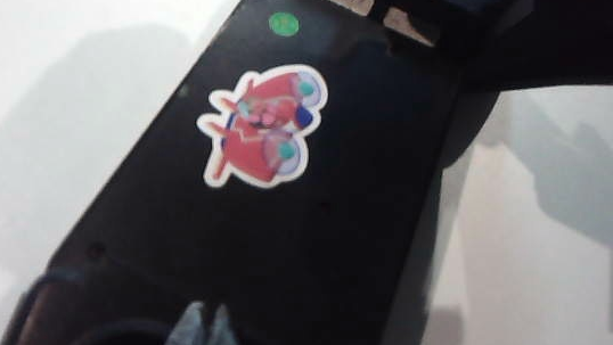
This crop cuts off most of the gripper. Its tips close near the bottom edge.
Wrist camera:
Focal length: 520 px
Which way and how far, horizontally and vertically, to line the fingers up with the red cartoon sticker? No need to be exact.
right: 1 cm, up: 1 cm
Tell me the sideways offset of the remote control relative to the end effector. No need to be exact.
right: 3 cm
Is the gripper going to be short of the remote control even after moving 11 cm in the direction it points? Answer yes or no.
no
